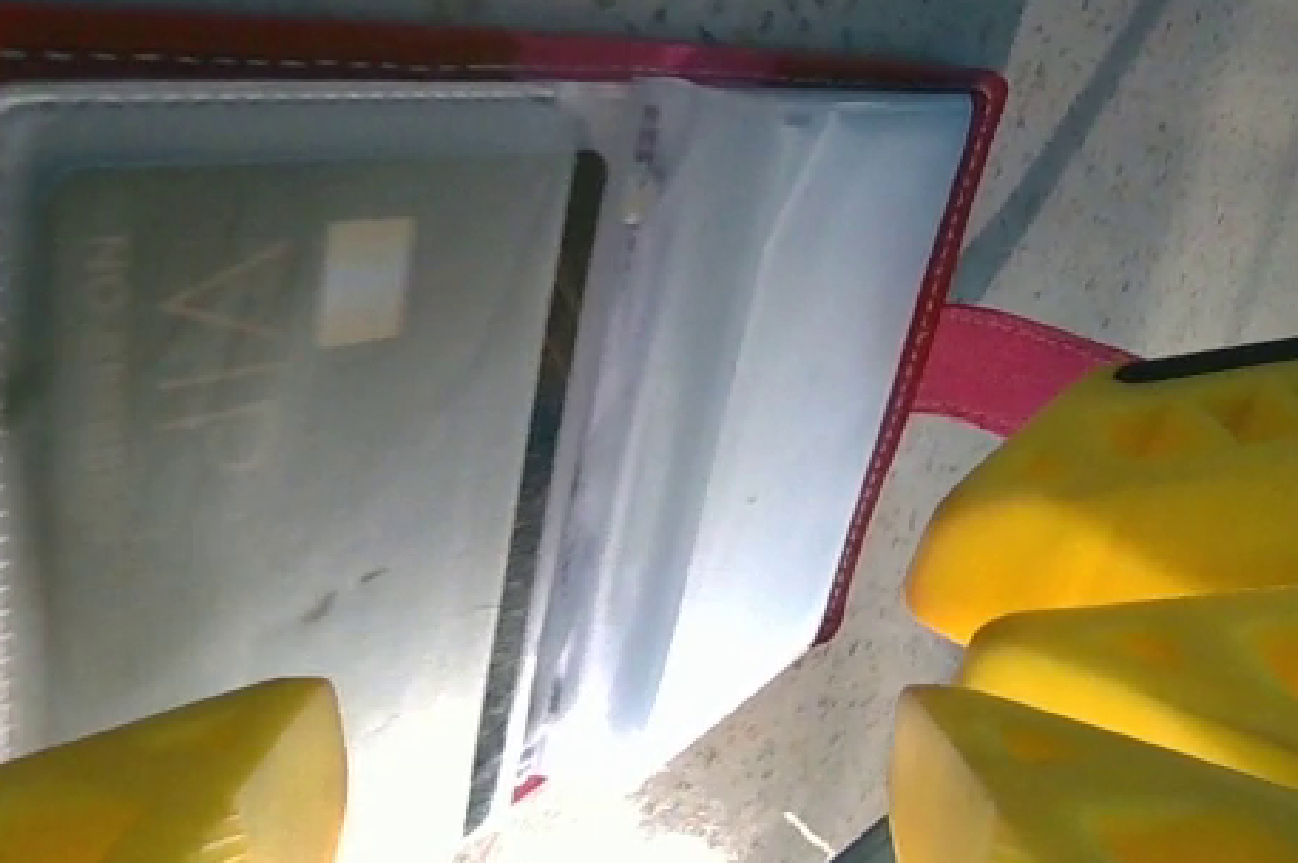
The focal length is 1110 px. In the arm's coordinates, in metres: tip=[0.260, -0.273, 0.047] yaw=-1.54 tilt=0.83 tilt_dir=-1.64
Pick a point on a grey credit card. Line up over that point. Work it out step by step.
Grey credit card: at (288, 424)
Going straight down, the gripper lands at: (417, 589)
Gap right in the picture ≈ -0.010 m
Gap up in the picture ≈ 0.025 m
Picture right, in the arm's axes = (cos(yaw), sin(yaw)) = (cos(-1.54), sin(-1.54)) = (0.031, -1.000)
Picture up, in the arm's axes = (-sin(yaw), cos(yaw)) = (1.000, 0.031)
Move = gap right × picture right + gap up × picture up = -0.010 × (0.031, -1.000) + 0.025 × (1.000, 0.031) = (0.025, 0.011) m
Goal = tip + move = (0.260, -0.273) + (0.025, 0.011) = (0.285, -0.262) m
Distance to move = √(0.025² + 0.011²) = 0.027 m
Lined up already (within 0.02 m)? 0.027 ≥ 0.02, so no
